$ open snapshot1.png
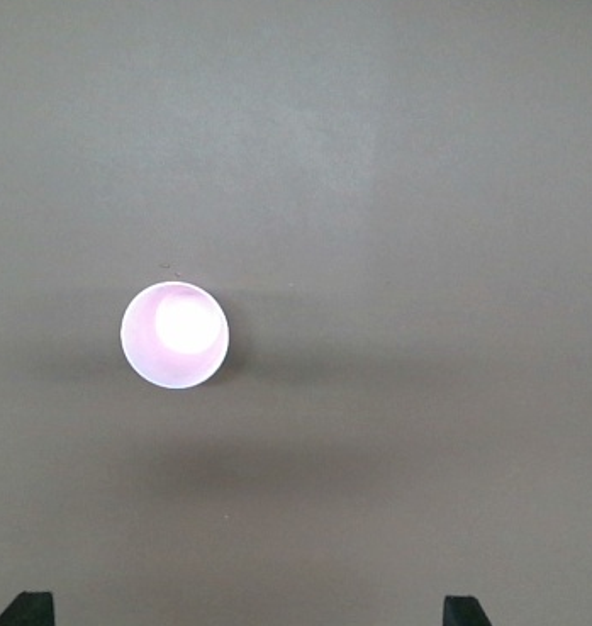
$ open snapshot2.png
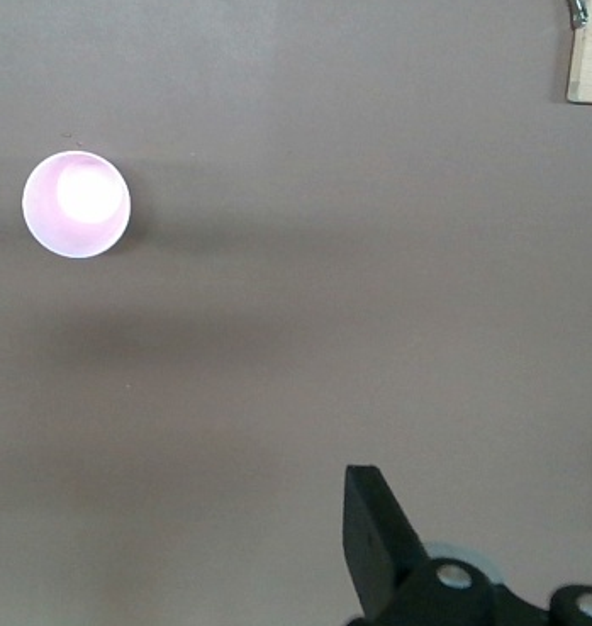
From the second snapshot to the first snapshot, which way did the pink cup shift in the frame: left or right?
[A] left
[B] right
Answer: B
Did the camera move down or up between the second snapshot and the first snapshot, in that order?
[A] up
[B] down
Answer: A
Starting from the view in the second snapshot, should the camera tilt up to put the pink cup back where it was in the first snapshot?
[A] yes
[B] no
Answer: A
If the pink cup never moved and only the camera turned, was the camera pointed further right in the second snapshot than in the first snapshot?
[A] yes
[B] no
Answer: A
